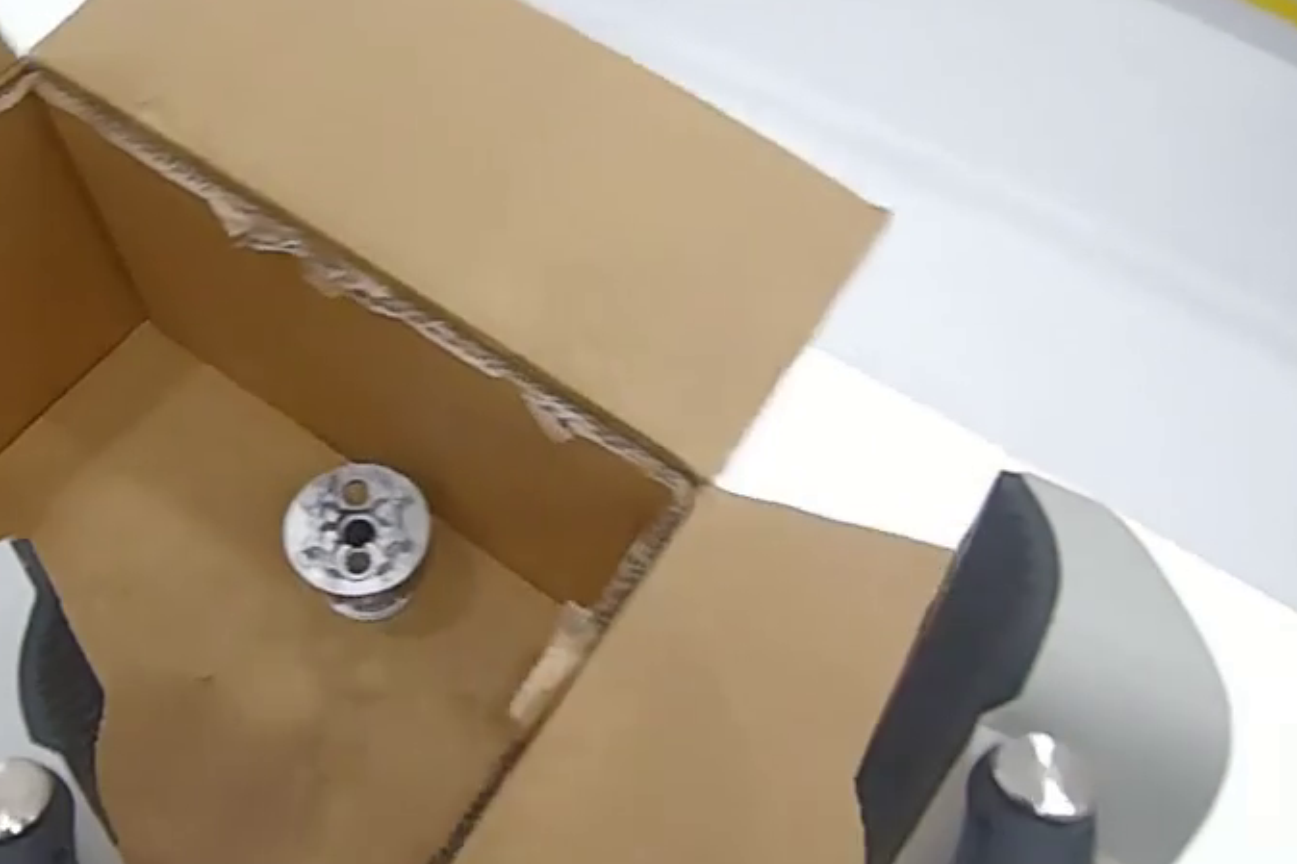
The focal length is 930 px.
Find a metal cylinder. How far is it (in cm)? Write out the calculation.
Position in the image: (353, 533)
Edge pixels: (307, 484), (414, 584)
Size in the image = √((414 - 307)² + (584 - 484)²) = 146 px
Actual size ≈ 6.0 cm
Distance from the camera = focal length × actual size / size in the image = 930 × 6.0 / 146 = 38.2 cm
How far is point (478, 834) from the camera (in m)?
0.230
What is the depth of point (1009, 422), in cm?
131.9
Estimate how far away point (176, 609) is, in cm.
40.6
